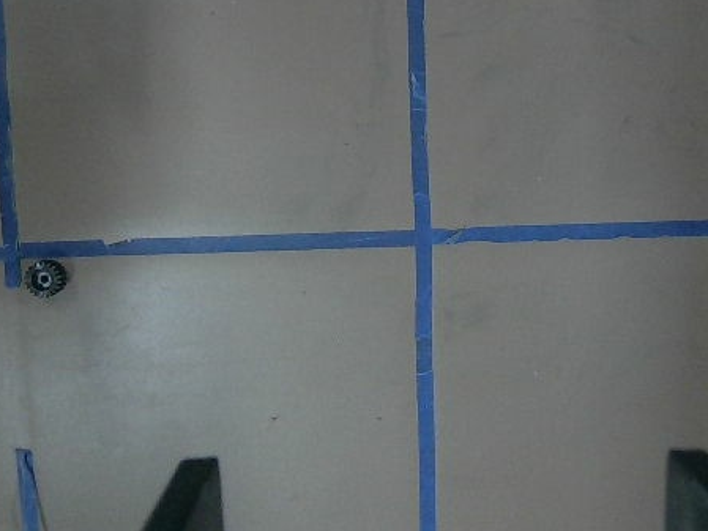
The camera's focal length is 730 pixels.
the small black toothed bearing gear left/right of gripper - Left.
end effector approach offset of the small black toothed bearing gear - 0.27 m.
